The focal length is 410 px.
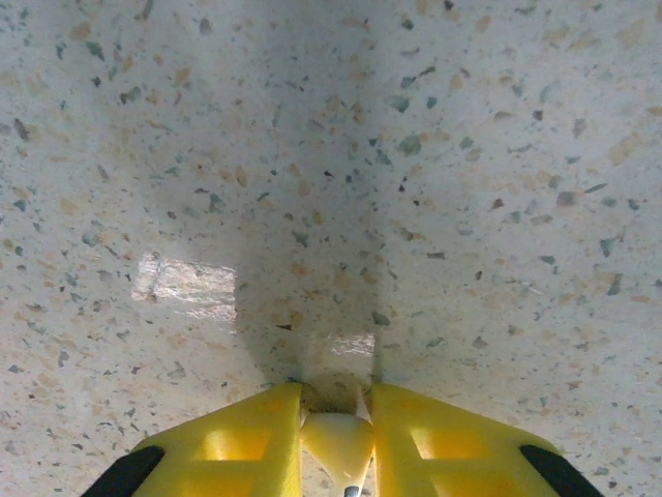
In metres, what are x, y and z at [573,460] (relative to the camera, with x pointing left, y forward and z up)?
(-0.058, 0.096, -0.050)

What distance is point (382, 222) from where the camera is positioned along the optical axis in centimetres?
7.5

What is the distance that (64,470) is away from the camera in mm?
111

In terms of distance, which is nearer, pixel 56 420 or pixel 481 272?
pixel 481 272

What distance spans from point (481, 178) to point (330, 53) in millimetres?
33

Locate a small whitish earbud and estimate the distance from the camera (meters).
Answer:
[337,438], 0.089 meters

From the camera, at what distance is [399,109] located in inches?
2.61

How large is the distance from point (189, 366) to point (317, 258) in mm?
41

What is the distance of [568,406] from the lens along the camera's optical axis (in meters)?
0.089

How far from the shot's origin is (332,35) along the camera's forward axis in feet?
0.205

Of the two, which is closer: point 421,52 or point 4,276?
point 421,52

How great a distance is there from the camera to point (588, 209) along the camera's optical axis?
0.233 ft

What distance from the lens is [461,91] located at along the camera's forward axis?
6.5 cm

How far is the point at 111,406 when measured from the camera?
0.099 meters

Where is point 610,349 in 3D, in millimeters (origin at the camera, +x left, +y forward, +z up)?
(-57, 83, -20)

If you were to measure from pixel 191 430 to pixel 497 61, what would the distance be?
7.8cm
